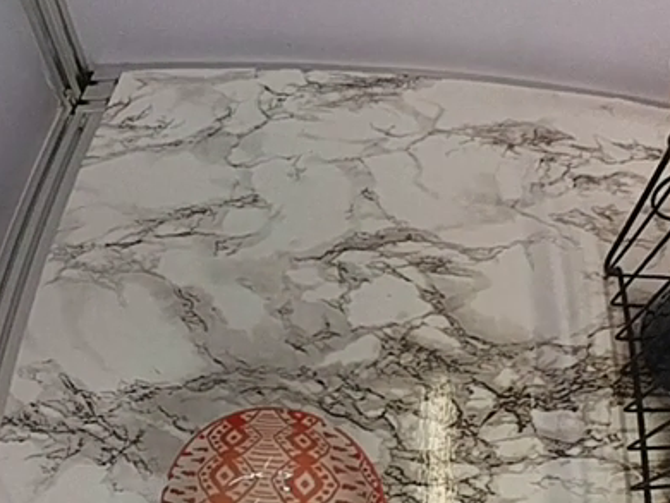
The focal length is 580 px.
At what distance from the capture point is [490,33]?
508 millimetres

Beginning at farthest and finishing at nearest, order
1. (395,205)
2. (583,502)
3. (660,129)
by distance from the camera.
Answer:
(660,129) > (395,205) > (583,502)

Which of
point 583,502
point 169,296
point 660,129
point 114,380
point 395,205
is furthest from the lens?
point 660,129

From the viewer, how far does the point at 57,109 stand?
1.817ft

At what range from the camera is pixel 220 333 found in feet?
1.27

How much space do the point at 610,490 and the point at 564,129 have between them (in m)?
0.32

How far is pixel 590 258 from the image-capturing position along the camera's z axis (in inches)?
16.57

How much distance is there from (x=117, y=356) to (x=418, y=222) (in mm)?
241

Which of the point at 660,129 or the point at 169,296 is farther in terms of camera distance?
the point at 660,129

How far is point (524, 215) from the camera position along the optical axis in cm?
44.3

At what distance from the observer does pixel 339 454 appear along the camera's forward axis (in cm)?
30.1

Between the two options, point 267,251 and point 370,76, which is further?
point 370,76

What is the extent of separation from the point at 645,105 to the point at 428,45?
231 millimetres

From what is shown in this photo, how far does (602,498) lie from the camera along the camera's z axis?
0.32m

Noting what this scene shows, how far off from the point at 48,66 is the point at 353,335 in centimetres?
42.1

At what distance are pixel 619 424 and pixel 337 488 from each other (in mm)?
199

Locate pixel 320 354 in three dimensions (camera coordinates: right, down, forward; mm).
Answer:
(-10, 68, 380)

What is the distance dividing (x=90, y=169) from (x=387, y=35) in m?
0.30

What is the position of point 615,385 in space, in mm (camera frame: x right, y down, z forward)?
(196, 93, 364)

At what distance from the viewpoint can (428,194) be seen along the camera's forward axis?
17.84 inches

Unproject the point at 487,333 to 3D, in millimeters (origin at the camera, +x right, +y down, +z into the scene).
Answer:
(105, 57, 388)

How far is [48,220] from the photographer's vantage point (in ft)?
1.50

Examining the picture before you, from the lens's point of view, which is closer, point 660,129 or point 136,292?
point 136,292
